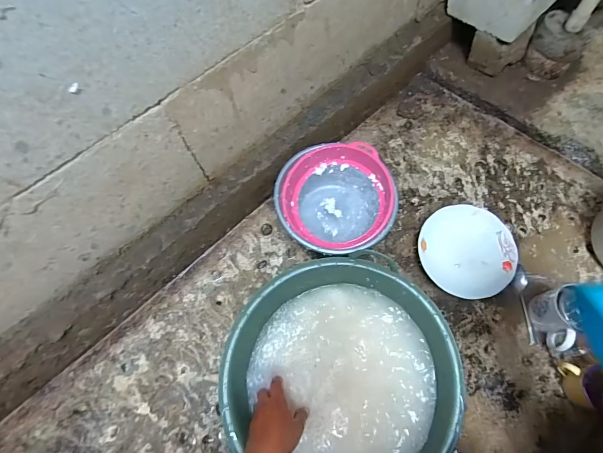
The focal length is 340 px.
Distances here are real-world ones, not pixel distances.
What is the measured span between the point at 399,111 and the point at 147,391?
0.811 m

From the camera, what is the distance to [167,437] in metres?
0.605

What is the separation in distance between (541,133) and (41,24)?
900mm

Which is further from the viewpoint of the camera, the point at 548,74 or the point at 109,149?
the point at 548,74

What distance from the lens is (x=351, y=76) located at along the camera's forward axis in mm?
720

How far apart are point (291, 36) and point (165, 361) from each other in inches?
24.31

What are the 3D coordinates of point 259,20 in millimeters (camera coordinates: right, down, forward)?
(-56, -291, 492)

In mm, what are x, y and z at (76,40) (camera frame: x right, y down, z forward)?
(-222, -185, 364)

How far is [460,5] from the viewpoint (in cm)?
74.8

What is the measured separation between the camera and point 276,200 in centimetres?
64.1

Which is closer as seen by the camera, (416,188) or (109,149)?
(109,149)

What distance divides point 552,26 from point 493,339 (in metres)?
0.715

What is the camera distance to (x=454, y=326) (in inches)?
24.81

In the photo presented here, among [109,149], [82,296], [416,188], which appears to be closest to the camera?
[109,149]

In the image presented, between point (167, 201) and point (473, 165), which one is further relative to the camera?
point (473, 165)

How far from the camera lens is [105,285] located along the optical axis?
590mm

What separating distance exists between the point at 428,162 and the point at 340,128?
0.727 feet

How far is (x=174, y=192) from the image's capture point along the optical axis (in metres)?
0.592

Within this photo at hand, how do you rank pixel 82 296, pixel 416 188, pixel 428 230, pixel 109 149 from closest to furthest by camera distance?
1. pixel 109 149
2. pixel 82 296
3. pixel 428 230
4. pixel 416 188

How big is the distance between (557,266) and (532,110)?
382mm

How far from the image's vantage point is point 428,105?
0.832 m

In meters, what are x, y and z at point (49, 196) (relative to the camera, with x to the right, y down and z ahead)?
(-0.311, -0.036, 0.453)

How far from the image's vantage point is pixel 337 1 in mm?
563
